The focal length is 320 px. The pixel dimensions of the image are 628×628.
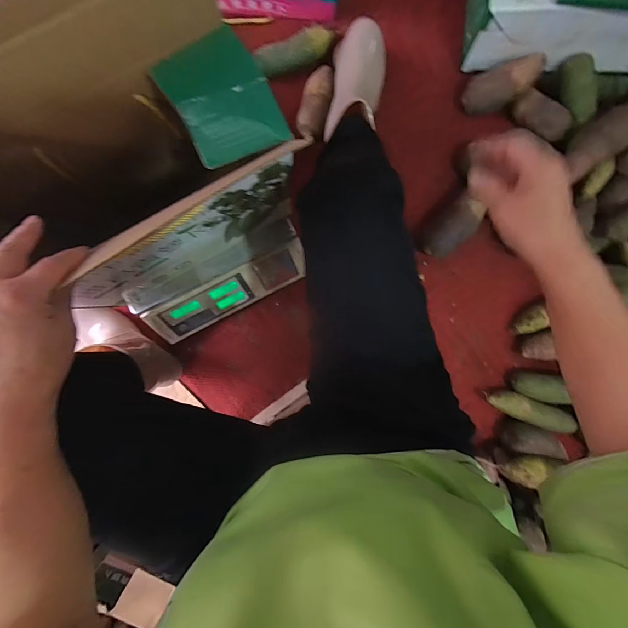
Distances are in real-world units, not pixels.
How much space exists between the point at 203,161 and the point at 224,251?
0.933 ft

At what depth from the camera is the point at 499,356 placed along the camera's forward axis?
28.95 inches

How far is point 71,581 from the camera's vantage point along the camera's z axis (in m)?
0.25

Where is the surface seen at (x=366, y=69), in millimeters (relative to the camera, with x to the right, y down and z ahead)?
(94, -439, 577)

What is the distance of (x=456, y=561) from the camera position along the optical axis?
18.4 cm

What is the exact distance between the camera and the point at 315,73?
65.2 cm

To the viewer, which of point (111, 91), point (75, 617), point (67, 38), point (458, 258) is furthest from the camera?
point (458, 258)

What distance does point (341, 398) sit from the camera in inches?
17.32

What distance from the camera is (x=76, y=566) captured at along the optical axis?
0.26 meters

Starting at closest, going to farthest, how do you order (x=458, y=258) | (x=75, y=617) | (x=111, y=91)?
(x=75, y=617)
(x=111, y=91)
(x=458, y=258)

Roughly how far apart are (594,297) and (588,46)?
71.3cm

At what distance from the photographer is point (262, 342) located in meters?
0.71

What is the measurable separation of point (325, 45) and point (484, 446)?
91.5cm

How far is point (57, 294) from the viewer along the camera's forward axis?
243 millimetres

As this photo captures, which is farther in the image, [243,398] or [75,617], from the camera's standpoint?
[243,398]

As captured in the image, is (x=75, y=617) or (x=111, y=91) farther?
(x=111, y=91)

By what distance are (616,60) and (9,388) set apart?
108.9 centimetres

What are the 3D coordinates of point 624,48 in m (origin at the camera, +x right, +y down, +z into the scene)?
(0.609, -0.520, 0.630)

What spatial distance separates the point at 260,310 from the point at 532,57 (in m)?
0.73

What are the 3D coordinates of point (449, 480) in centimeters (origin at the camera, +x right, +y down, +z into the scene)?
(12.5, 15.4, 29.7)

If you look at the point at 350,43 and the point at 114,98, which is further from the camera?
the point at 350,43

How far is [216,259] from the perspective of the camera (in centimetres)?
58.9

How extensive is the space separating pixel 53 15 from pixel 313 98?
47.8 cm
